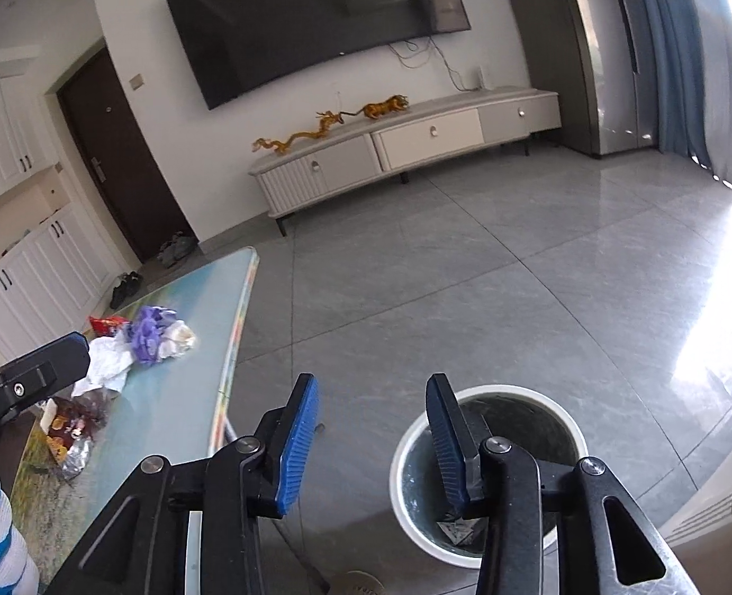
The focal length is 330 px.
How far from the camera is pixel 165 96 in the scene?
53.53 inches

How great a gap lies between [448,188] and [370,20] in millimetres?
1047

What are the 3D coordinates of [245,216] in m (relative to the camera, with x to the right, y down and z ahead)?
(-0.749, -0.505, 1.897)

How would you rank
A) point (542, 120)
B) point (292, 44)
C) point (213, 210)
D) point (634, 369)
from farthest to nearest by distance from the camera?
point (213, 210) → point (542, 120) → point (292, 44) → point (634, 369)

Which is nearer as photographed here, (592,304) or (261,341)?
(592,304)

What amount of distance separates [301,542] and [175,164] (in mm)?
1995

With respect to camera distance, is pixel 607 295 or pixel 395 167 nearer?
pixel 607 295

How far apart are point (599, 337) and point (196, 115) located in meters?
2.09

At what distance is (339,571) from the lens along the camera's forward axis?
18.09 inches

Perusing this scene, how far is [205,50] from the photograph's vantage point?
1201 millimetres

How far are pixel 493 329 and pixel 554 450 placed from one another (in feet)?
1.60

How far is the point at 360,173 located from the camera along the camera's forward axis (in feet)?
5.23

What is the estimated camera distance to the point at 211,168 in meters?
1.68

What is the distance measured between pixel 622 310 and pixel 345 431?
79.5 centimetres

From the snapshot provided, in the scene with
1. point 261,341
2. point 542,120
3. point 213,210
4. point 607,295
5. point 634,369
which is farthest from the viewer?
point 213,210

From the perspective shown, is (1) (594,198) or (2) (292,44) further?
(2) (292,44)

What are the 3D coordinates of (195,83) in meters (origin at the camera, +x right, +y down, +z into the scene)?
(-0.969, -1.201, 1.361)

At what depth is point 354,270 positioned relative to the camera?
123.4 centimetres

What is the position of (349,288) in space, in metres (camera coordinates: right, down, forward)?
(-0.060, -0.031, 1.155)

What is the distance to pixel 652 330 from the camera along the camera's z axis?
0.60 metres

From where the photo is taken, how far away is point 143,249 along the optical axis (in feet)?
8.09

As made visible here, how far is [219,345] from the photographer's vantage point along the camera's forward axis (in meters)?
0.34

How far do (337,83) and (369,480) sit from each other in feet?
5.93
